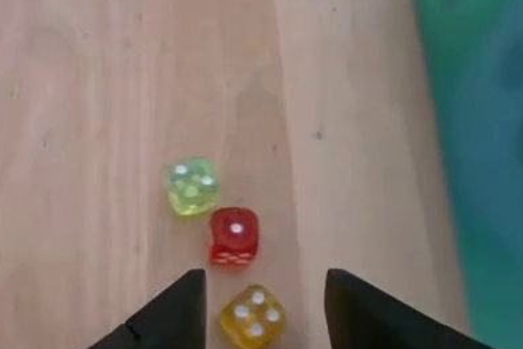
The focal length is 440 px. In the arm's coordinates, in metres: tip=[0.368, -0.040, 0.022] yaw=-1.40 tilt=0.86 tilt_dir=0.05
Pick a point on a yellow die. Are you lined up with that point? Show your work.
Yellow die: at (252, 318)
Spot straight below the gripper: (256, 301)
Offset right in the image ~ -0.002 m
Offset up in the image ~ -0.004 m
Image right, in the arm's axes = (cos(yaw), sin(yaw)) = (cos(-1.40), sin(-1.40)) = (0.170, -0.985)
Image up, in the arm's axes = (-sin(yaw), cos(yaw)) = (0.985, 0.170)
Move = offset right * image right + offset up * image up = -0.002 * (0.170, -0.985) + (-0.004) * (0.985, 0.170) = (-0.004, 0.001) m
Target = tip + move = (0.368, -0.040) + (-0.004, 0.001) = (0.364, -0.039) m
Length of the move = sqrt((-0.004)**2 + 0.001**2) = 0.004 m
Lined up (within 0.02 m)? 0.004 < 0.02, so yes
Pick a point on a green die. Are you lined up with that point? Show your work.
Green die: at (191, 175)
Spot straight below the gripper: (256, 301)
Offset right in the image ~ -0.020 m
Offset up in the image ~ 0.037 m
Image right, in the arm's axes = (cos(yaw), sin(yaw)) = (cos(-1.40), sin(-1.40)) = (0.170, -0.985)
Image up, in the arm's axes = (-sin(yaw), cos(yaw)) = (0.985, 0.170)
Move = offset right * image right + offset up * image up = -0.020 * (0.170, -0.985) + 0.037 * (0.985, 0.170) = (0.033, 0.026) m
Target = tip + move = (0.368, -0.040) + (0.033, 0.026) = (0.401, -0.014) m
Length of the move = sqrt(0.033**2 + 0.026**2) = 0.042 m
Lined up (within 0.02 m)? 0.042 >= 0.02, so no
